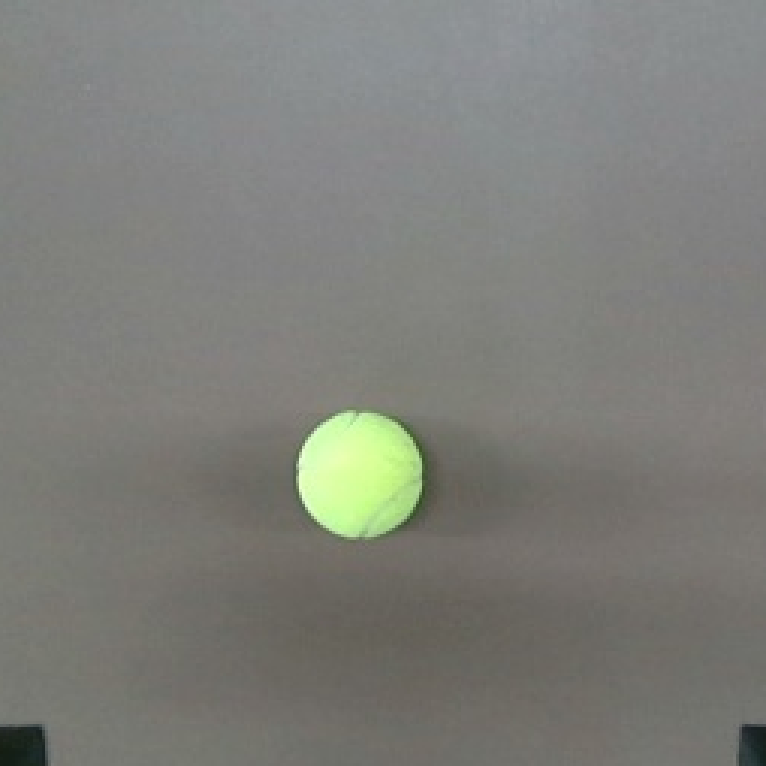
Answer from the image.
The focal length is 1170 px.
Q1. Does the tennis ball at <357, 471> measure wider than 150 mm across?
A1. Nope.

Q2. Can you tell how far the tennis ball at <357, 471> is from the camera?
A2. About 59.6 cm.

